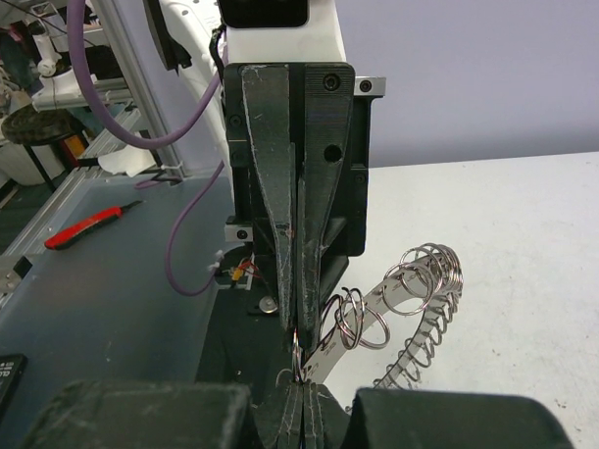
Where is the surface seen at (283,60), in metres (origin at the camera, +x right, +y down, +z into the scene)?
(-0.007, -0.078, 0.182)

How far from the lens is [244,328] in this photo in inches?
20.72

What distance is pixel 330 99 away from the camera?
163 mm

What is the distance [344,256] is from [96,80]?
1.428m

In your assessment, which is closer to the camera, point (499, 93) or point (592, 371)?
point (592, 371)

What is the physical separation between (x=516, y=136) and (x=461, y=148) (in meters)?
0.107

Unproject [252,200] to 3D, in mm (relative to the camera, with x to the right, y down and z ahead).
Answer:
(-23, -12, 191)

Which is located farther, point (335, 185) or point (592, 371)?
point (592, 371)

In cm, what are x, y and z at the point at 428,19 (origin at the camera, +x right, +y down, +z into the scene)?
(21.7, -34.5, 63.6)

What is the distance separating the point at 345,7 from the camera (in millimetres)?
632

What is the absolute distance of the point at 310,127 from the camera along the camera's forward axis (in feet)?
0.530

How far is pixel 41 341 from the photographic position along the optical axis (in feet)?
1.873

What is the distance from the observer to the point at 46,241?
2.336ft

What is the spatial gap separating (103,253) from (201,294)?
0.787 ft

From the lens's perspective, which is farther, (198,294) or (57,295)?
(57,295)

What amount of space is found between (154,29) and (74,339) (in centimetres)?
44.4

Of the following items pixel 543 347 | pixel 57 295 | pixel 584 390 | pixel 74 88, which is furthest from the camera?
pixel 74 88

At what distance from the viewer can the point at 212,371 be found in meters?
0.485

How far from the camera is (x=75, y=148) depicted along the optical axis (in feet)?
8.254

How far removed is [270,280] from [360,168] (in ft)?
0.230

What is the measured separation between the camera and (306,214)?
5.93 inches

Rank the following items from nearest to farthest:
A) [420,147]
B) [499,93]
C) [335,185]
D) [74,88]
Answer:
1. [335,185]
2. [499,93]
3. [420,147]
4. [74,88]

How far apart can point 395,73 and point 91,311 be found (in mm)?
657
